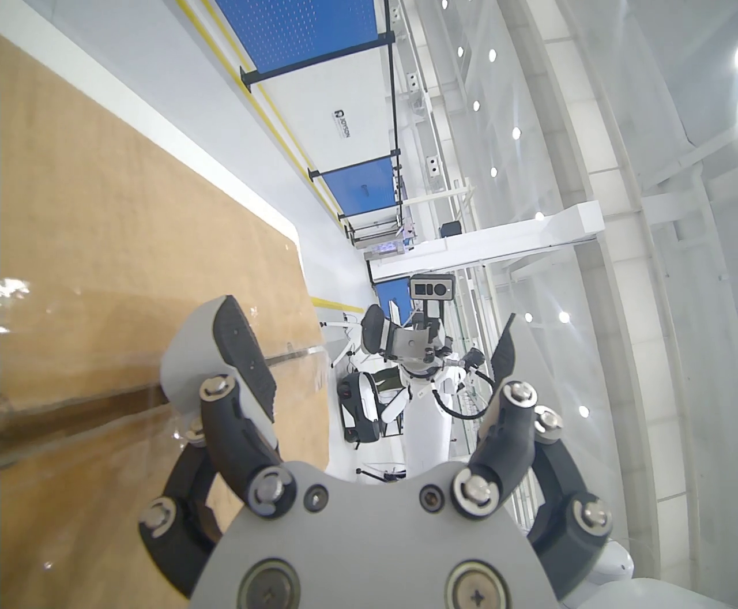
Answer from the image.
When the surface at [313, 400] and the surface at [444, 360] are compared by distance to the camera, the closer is the surface at [313, 400].
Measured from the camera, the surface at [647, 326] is 4.07 metres away.
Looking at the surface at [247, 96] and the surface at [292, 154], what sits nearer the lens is the surface at [247, 96].
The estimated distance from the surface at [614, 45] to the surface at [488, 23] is 2.50 metres.
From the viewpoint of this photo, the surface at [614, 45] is 3.54 metres away.
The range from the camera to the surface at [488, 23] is 4.90 metres.
